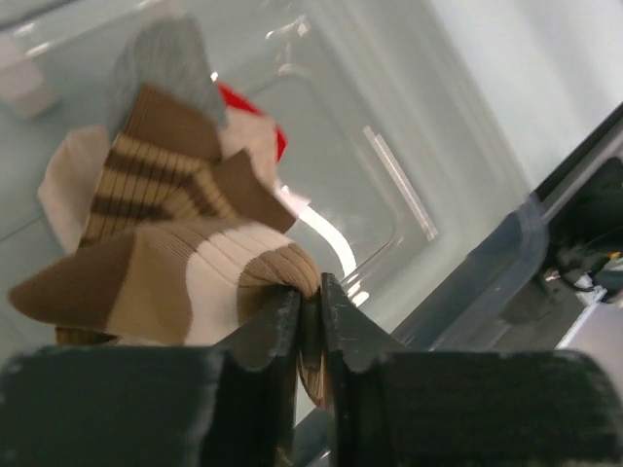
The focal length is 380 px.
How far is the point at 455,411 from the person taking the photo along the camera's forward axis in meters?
0.031

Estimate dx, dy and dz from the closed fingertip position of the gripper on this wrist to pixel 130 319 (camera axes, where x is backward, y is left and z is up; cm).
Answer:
(-0.2, 7.2, -1.6)

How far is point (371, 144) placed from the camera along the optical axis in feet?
1.159

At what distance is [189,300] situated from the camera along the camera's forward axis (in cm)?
13.7

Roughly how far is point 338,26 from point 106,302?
0.311 meters

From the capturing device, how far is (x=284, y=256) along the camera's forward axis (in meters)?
0.124

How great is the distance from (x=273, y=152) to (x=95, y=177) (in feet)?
0.378

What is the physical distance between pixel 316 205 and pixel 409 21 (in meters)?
0.212

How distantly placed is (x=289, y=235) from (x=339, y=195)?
5.9 centimetres

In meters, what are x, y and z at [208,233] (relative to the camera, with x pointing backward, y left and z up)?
(-0.141, 0.039, 0.001)

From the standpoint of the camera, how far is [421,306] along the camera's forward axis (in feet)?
1.196

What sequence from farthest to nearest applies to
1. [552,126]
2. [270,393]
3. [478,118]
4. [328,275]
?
[552,126] > [478,118] > [328,275] > [270,393]

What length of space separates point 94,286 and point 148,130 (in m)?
0.094

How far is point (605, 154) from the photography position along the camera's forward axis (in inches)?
17.99

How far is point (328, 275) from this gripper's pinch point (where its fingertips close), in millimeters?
16

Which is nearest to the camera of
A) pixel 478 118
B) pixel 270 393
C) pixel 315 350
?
pixel 270 393

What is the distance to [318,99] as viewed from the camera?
13.29 inches

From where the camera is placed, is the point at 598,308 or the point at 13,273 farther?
the point at 598,308

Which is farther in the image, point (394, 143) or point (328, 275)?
point (394, 143)

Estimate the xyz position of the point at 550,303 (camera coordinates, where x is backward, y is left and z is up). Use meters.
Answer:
(-0.413, -0.258, -0.073)

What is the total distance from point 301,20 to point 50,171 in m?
0.235

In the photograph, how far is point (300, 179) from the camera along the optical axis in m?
0.329

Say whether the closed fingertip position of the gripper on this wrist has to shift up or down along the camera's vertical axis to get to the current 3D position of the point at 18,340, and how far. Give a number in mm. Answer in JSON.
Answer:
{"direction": "down", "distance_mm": 52}

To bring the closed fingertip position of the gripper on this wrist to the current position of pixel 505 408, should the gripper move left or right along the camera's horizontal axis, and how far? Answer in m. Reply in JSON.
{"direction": "right", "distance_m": 0.018}

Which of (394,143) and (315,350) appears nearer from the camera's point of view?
(315,350)

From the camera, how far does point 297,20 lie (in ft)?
1.088

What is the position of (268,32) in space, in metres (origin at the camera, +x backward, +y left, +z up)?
(-0.322, 0.040, 0.174)
